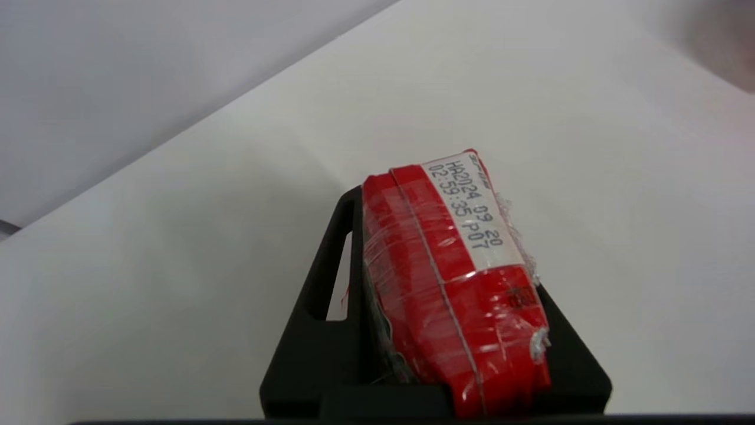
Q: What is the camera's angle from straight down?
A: 27°
